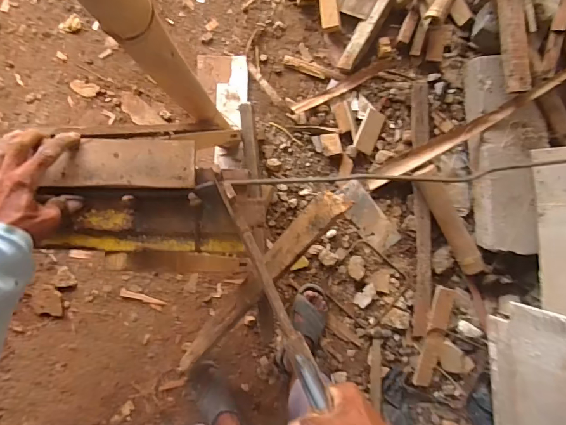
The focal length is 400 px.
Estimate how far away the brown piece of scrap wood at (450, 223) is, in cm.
123.0
